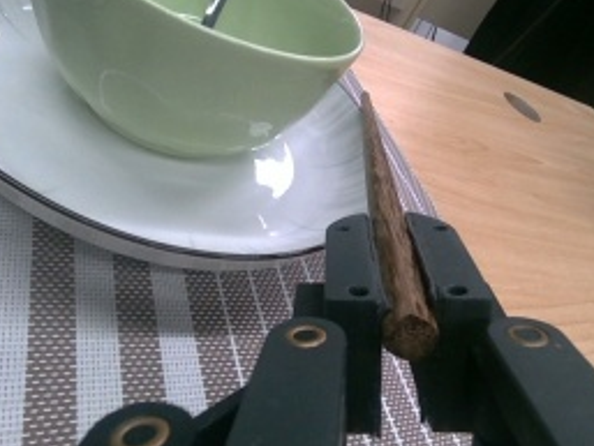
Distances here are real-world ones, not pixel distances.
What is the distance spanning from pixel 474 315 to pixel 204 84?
0.114 m

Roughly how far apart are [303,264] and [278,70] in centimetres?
8.1

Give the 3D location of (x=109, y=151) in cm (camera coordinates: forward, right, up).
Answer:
(18.9, -6.8, 2.6)

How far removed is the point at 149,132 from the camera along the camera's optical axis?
0.183 meters

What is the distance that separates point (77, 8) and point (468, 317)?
137 millimetres

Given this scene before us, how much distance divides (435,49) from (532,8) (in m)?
1.154

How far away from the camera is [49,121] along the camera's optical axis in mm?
186

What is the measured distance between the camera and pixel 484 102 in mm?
464

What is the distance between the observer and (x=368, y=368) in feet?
0.252

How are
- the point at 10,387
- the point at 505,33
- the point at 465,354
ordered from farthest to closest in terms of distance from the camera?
the point at 505,33
the point at 10,387
the point at 465,354

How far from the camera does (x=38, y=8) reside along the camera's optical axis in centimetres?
16.6

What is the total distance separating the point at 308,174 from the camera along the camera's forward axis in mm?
230

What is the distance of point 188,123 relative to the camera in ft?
0.571

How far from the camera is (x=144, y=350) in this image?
0.150 meters

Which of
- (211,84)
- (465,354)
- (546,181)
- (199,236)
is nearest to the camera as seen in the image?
(465,354)

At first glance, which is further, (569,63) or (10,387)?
(569,63)

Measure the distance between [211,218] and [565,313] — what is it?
205mm

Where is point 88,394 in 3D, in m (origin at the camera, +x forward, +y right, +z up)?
(0.135, -0.054, -0.045)

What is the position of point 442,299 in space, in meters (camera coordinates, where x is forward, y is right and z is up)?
(0.074, 0.022, -0.011)

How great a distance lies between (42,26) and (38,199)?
0.234ft

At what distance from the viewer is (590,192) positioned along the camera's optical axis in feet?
1.404

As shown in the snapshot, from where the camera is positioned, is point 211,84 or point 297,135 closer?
point 211,84

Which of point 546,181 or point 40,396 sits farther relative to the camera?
point 546,181
